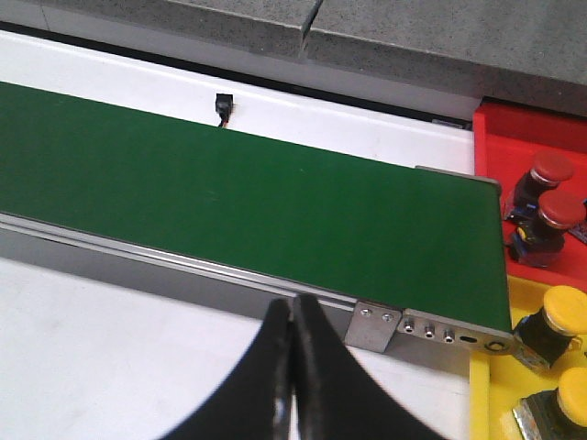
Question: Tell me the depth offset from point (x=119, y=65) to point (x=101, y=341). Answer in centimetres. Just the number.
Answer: -24.7

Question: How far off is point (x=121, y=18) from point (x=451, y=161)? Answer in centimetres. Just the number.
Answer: 44.4

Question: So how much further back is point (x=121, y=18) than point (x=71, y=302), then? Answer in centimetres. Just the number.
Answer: 19.2

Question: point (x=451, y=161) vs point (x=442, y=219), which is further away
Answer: point (x=451, y=161)

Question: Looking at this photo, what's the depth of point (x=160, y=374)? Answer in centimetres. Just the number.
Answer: 35.0

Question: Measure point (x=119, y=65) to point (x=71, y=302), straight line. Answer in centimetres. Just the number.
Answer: 35.6

